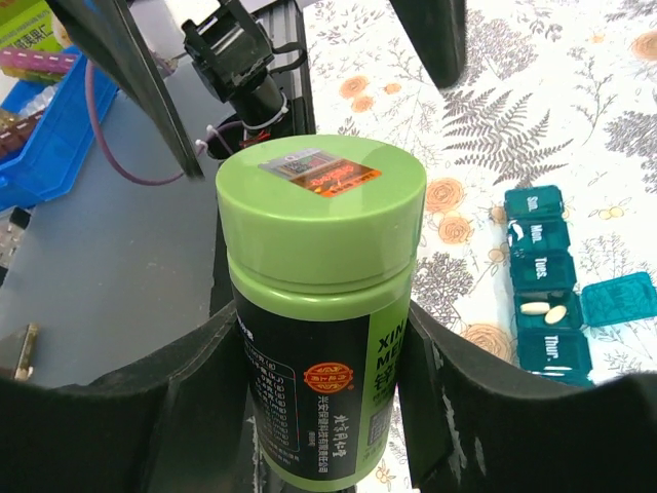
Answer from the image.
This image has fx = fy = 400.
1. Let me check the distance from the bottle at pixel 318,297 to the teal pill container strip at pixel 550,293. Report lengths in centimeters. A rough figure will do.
24 centimetres.
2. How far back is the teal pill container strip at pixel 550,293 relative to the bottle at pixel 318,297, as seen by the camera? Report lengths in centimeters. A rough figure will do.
18 centimetres.
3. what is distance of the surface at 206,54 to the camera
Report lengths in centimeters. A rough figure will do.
41 centimetres.
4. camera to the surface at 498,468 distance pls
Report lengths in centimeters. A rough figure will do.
6 centimetres.
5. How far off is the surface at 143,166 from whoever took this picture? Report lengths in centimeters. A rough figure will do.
60 centimetres.
